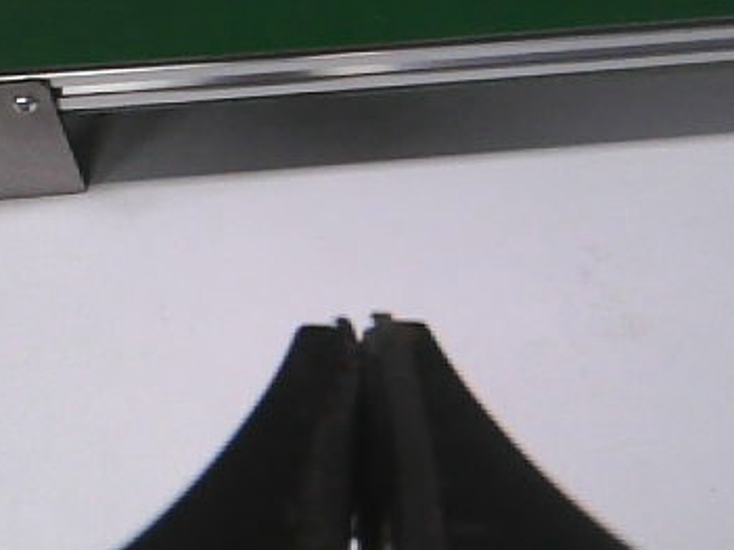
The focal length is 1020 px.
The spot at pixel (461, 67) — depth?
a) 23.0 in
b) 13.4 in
b
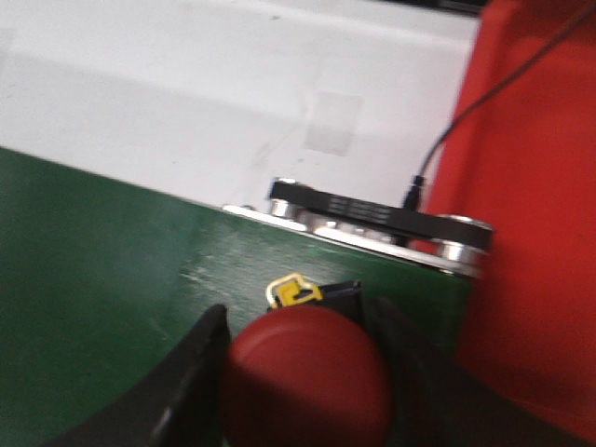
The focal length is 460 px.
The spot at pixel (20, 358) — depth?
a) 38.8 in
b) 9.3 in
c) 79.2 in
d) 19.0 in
b
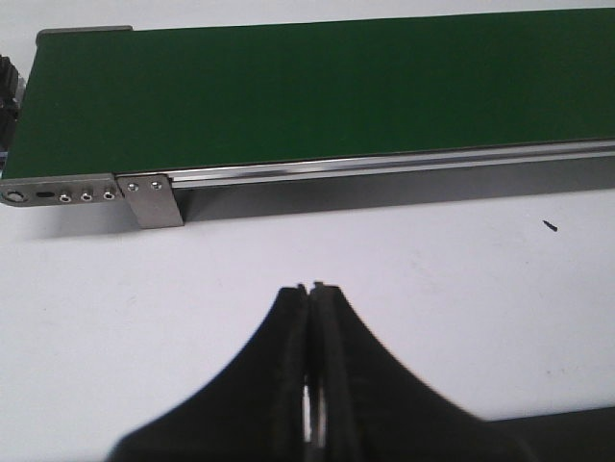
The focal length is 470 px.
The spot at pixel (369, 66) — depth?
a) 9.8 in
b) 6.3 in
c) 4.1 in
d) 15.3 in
d
